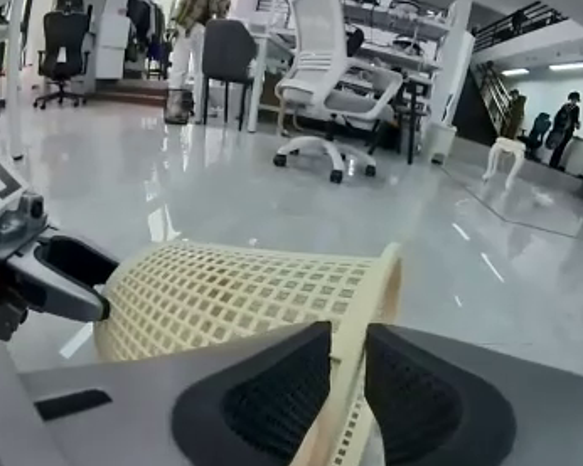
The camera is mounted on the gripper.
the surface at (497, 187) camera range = 165 cm
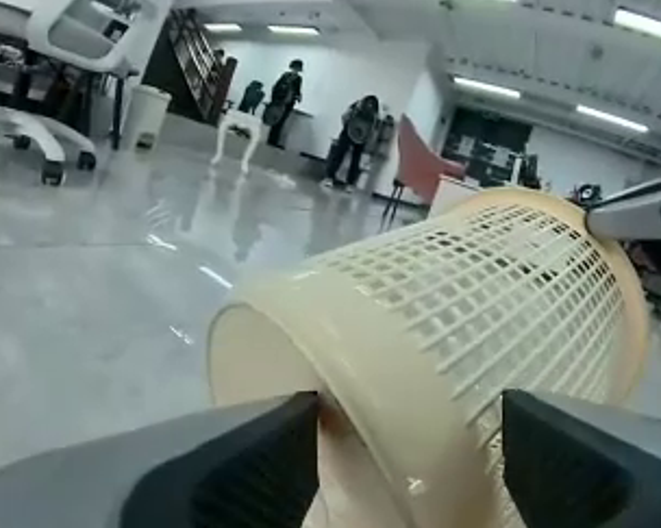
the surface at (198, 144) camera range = 343 cm
